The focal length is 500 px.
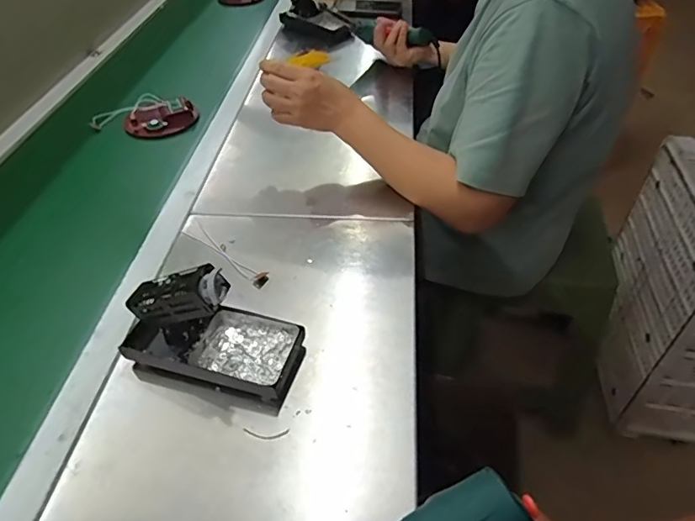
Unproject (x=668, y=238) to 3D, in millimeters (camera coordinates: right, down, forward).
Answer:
(645, -45, 1004)

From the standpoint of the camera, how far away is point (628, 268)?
3.870 ft

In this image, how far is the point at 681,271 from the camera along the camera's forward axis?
935mm

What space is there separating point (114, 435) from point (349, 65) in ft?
2.709

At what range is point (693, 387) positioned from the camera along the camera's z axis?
3.361ft

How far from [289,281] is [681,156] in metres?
0.881

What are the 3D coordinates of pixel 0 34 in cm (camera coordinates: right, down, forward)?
(-75.6, -49.2, 108.8)

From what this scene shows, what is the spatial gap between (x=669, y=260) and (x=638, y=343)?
0.680ft

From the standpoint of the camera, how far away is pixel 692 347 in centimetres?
94.2

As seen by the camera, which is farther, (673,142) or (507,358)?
(507,358)

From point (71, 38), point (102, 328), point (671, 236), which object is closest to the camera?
point (102, 328)

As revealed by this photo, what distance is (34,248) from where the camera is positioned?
824 millimetres

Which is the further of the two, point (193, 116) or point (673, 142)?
point (673, 142)

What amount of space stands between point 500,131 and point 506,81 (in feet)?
0.179

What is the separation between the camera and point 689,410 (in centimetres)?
108.0

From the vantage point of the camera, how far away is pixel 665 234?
101.4 centimetres

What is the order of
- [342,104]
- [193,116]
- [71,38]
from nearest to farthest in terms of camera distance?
[342,104] → [193,116] → [71,38]

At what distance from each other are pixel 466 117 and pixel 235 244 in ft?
1.067

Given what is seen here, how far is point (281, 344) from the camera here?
494mm

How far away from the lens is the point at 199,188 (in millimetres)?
713

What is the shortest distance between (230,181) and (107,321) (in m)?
0.284

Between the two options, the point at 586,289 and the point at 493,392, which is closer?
the point at 586,289

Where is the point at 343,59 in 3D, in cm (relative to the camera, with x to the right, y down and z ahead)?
(-0.8, -41.2, 102.2)
